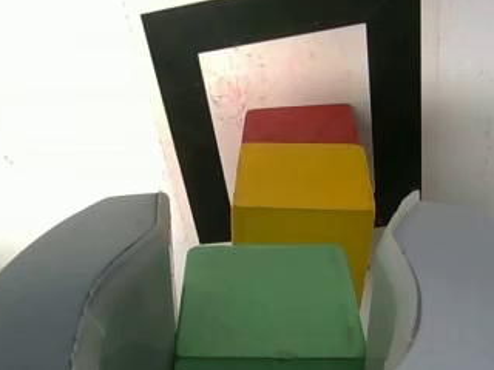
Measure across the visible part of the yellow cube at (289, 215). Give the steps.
Actual span ≈ 3.9 cm
Edges: (233, 209), (373, 225)
Span in the image = √((373 - 233)² + (225 - 209)²) = 141 px
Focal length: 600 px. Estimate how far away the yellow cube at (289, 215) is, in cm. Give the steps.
Depth = focal length × actual span / span in the image = 600 × 3.9 / 141 = 16.6 cm
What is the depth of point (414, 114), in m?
0.23
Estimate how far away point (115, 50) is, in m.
0.23
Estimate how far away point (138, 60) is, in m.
0.23
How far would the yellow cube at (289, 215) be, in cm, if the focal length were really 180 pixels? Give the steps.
Depth = focal length × actual span / span in the image = 180 × 3.9 / 141 = 5.0 cm
